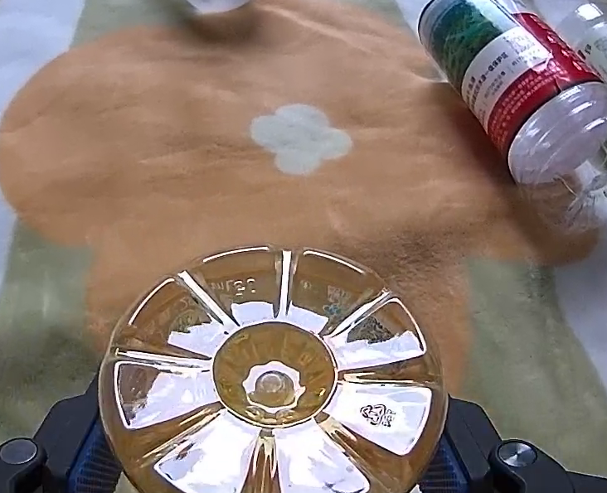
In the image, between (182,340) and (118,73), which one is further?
(118,73)

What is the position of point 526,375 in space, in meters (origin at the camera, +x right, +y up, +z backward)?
(0.079, -0.046, -0.164)

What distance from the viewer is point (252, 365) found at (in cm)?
8.2

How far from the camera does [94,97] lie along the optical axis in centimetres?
22.5

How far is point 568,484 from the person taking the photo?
69mm

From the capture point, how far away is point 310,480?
7.0cm

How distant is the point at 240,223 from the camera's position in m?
0.189

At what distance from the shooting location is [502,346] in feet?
0.561

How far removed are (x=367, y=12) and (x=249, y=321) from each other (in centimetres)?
28.5

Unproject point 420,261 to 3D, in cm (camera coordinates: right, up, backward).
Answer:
(4.4, -0.6, -18.9)

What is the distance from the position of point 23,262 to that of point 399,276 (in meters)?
0.136

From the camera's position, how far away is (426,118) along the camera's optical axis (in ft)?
0.793

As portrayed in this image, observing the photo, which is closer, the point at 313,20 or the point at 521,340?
the point at 521,340

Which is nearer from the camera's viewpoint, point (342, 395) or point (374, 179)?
point (342, 395)

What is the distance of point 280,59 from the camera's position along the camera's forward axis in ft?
0.876

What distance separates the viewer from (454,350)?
0.557 ft

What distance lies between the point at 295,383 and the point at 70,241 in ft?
0.413

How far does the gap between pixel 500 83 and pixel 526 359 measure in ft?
0.367

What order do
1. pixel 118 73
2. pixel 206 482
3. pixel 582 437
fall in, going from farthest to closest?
pixel 118 73
pixel 582 437
pixel 206 482

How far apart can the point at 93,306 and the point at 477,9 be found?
0.207 metres

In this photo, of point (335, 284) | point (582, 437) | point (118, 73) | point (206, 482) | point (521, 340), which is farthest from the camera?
point (118, 73)

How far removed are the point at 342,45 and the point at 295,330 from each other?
0.237m

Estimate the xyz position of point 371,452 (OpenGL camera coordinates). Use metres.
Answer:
(0.011, -0.032, -0.074)
